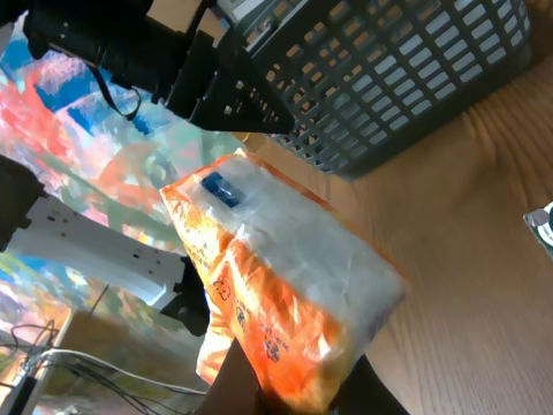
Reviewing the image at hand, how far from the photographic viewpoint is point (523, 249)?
1.187ft

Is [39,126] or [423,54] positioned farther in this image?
[39,126]

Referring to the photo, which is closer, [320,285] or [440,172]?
[320,285]

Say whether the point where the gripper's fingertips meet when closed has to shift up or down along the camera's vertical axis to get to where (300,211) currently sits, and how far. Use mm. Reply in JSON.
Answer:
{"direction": "up", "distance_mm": 33}

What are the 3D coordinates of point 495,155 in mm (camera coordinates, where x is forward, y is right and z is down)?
(444, 265, -63)

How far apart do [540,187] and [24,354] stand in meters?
1.767

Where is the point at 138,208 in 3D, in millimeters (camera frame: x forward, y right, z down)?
(1177, -430, 2)

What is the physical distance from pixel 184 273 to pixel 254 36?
314mm

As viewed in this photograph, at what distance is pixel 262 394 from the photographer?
70 mm

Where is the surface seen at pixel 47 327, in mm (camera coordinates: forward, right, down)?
(1517, -924, 487)

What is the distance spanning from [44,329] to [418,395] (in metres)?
1.619

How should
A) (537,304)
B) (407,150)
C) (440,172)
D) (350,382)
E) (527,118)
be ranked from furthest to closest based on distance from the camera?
1. (407,150)
2. (440,172)
3. (527,118)
4. (537,304)
5. (350,382)

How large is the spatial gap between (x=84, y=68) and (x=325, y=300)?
1004 millimetres

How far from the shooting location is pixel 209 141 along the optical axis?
1028 millimetres

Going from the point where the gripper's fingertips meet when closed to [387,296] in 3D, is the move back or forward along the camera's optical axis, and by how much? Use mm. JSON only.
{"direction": "back", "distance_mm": 23}

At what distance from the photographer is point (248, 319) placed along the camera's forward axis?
2.91 inches

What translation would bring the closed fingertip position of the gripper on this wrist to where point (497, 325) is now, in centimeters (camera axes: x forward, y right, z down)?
(24.7, 20.4, 7.5)

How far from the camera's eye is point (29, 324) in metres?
1.568

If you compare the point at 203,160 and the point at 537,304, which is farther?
the point at 203,160

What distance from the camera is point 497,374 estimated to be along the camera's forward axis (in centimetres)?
32.1

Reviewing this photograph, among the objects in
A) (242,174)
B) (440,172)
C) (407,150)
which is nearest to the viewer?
(242,174)

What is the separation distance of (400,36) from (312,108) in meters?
0.138

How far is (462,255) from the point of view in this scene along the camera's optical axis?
0.406m

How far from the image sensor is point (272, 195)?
3.53 inches

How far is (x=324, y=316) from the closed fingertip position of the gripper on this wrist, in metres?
0.032

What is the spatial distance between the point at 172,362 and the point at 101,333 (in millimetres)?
353

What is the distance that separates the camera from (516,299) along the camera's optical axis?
0.342m
